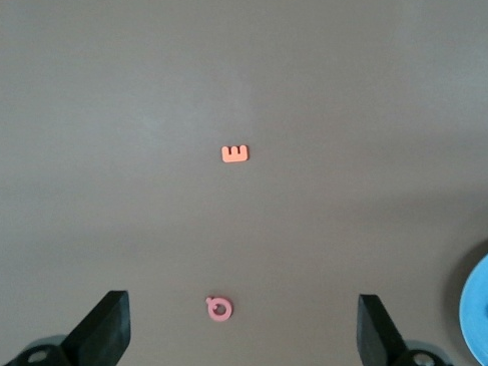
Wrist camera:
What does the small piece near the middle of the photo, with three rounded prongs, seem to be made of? Plastic or foam
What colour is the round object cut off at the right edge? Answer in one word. Blue
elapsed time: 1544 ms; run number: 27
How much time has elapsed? 1544 ms
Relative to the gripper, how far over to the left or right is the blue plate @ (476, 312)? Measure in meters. 0.27 meters to the right.
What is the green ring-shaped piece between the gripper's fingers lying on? A grey surface, but the ring-shaped piece is pink
